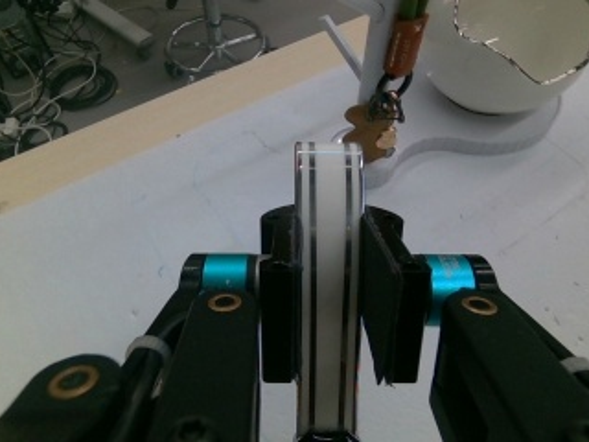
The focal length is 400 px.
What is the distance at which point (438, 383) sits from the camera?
7.6 centimetres

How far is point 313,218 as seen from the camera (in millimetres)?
93

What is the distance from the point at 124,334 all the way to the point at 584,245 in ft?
1.10

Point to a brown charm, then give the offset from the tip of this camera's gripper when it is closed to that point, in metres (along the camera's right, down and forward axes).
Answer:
(370, 139), offset (0.049, -0.068, 0.185)

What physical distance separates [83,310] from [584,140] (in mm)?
433

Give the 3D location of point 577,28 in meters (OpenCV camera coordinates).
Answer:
(0.230, -0.157, 0.326)

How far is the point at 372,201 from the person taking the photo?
1.049ft

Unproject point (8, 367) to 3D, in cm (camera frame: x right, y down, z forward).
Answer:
(-18.0, 9.2, 24.7)

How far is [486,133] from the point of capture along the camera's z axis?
0.34 meters

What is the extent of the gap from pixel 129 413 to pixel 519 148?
377mm

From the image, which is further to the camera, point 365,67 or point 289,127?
point 289,127

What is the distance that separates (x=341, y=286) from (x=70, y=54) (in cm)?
170.8

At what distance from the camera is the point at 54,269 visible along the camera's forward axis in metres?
0.28

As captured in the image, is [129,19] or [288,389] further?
[129,19]

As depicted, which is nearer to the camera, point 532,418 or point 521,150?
point 532,418

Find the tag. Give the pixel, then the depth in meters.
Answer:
[328, 194], 0.094 meters

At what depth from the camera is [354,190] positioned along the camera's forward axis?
0.10m

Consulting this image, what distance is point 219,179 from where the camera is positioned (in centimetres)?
33.0

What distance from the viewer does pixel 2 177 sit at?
35.6 cm
